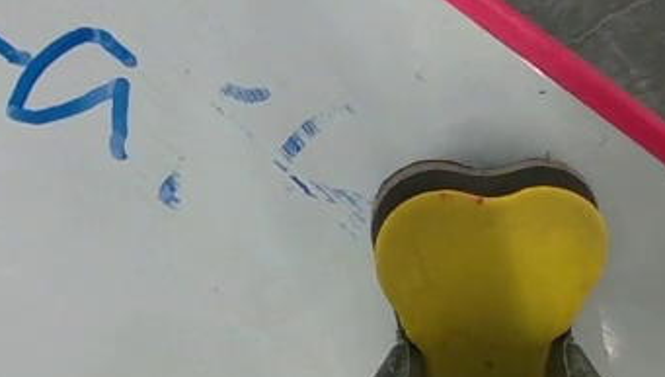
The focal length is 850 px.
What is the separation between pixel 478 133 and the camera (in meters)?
0.155

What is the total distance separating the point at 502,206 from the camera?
0.428ft

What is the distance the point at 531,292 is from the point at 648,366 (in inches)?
1.75

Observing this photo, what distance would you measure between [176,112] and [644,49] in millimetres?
273

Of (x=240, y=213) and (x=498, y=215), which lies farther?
(x=240, y=213)

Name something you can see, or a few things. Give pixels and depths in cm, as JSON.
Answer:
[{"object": "handwriting", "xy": [32, 67], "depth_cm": 18.7}, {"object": "yellow eraser", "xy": [488, 325], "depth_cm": 13.4}, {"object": "whiteboard", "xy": [69, 325], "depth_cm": 20.6}]

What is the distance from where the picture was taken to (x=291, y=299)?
0.181 m

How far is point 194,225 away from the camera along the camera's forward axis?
0.184 metres

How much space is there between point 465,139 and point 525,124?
1.2cm

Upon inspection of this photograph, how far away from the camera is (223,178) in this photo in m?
0.178

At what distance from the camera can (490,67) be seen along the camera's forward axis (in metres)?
0.152

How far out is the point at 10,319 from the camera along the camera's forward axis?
21.2cm

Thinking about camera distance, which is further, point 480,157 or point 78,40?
point 78,40

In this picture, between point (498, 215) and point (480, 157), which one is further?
point (480, 157)

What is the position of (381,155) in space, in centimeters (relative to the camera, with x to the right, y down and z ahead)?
(1.0, -0.6, 16.3)

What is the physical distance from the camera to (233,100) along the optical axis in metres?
0.172

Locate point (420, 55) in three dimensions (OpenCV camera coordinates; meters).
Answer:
(0.017, -0.024, 0.156)

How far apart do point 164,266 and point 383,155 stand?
0.058 meters
